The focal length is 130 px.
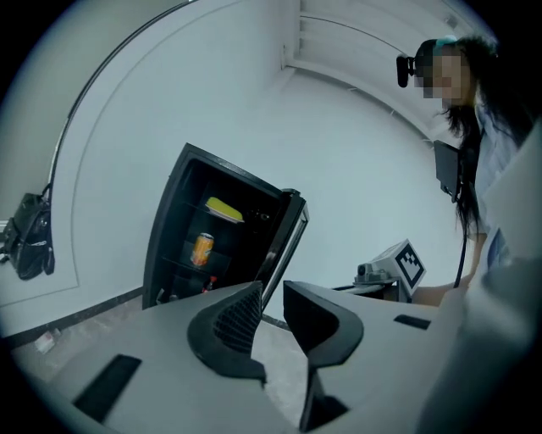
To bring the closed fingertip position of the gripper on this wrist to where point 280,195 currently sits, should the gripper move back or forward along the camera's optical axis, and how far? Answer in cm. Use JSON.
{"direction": "forward", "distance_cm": 30.7}

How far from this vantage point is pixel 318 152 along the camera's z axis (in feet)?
3.081

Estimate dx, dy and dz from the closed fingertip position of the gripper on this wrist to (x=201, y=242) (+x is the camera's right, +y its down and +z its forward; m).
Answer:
(-0.262, 0.038, 0.314)

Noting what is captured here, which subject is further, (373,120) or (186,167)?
(373,120)

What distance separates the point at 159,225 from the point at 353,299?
1.489 feet

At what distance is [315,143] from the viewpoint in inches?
37.20

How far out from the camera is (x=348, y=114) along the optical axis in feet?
3.140

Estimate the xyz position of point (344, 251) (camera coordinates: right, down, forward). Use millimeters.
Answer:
(549, 255, 874)

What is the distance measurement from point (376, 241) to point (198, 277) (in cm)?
128.4

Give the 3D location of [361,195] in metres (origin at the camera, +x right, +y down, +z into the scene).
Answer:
(0.715, -0.178, 0.890)

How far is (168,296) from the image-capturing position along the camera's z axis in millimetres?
487

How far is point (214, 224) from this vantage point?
622 millimetres

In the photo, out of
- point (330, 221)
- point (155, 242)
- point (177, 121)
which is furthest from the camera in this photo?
point (330, 221)

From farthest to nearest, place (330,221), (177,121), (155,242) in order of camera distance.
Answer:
(330,221) → (177,121) → (155,242)

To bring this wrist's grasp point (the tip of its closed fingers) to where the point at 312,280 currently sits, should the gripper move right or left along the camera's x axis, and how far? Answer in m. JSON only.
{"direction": "right", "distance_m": 0.301}

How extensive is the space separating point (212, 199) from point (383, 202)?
1243mm

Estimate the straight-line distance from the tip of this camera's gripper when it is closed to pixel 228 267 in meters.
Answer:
0.600

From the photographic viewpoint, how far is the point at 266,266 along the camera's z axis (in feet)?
1.280

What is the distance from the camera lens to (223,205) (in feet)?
1.676

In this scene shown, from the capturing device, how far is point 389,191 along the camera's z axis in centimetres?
87.1

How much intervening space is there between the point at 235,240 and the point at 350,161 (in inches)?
41.72

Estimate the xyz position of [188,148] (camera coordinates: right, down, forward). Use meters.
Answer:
(-0.241, -0.201, 0.307)

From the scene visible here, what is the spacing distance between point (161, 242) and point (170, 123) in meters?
0.592

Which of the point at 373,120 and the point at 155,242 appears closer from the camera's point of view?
the point at 155,242

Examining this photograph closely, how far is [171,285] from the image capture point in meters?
0.565

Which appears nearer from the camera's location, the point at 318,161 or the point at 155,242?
the point at 155,242

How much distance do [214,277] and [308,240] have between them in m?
0.656
